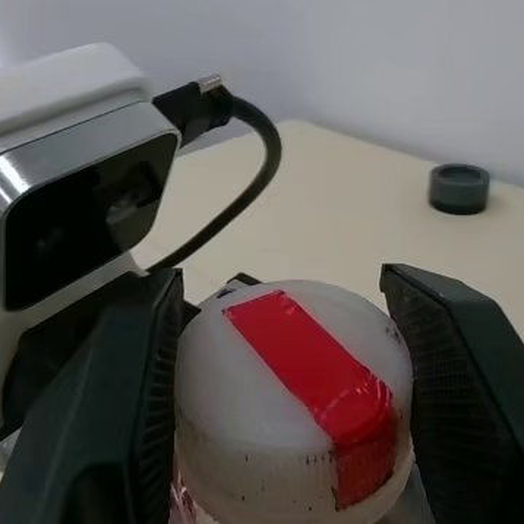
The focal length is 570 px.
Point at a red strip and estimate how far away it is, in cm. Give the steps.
Location: (347, 400)
Edges: (272, 293), (383, 482)
Size in the image = √((383 − 272)² + (482 − 293)²) = 219 px
Physical size ≈ 3.3 cm
Distance = focal length × physical size / size in the image = 570 × 3.3 / 219 = 8.6 cm
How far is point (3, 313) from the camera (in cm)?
13.2
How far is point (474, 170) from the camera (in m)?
0.609
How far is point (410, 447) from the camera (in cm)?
8.6
